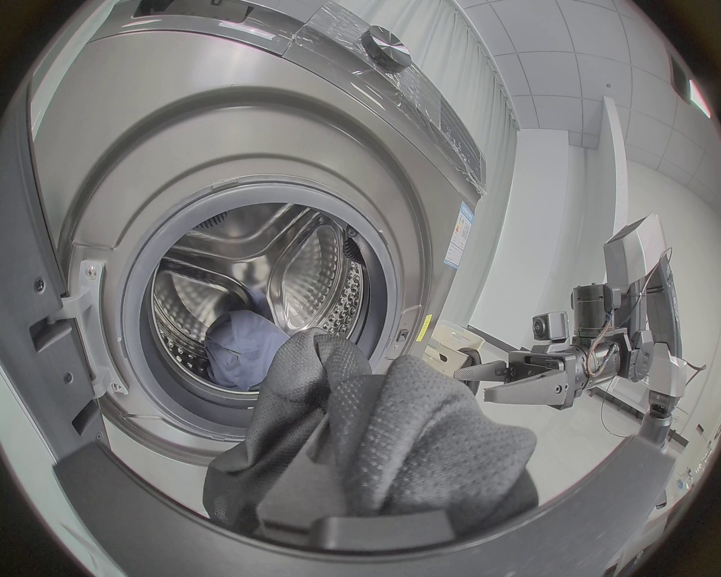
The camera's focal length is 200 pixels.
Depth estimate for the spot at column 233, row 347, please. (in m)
About 0.340 metres from the camera.

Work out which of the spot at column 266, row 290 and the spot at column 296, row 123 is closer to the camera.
Pretty sure it's the spot at column 296, row 123.

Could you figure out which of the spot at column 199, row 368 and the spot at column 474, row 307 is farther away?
The spot at column 474, row 307 lies farther out.

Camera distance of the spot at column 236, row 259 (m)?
About 0.372 metres.

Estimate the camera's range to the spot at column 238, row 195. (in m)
0.122 metres, roughly.

